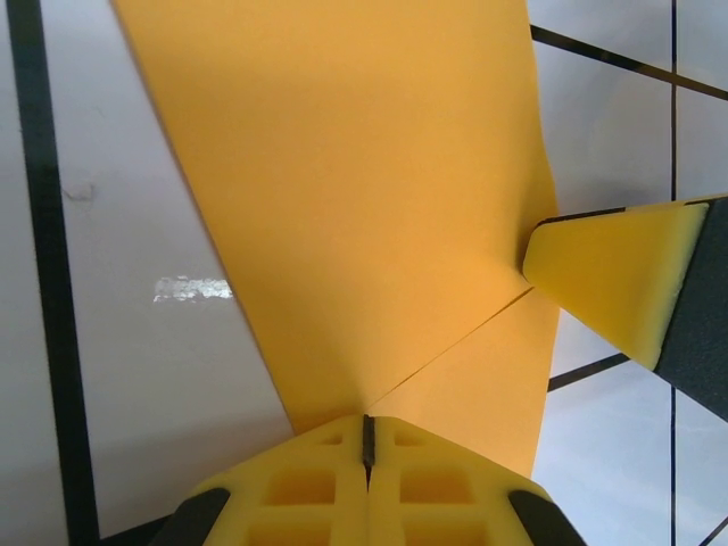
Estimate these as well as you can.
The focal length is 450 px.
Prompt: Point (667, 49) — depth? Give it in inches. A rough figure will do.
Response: 6

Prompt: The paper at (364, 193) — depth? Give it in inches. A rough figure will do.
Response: 4

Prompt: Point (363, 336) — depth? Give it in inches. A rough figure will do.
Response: 4

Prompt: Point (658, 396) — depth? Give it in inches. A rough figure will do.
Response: 7

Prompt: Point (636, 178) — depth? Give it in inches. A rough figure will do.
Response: 6

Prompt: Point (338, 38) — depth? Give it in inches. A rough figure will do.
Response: 4

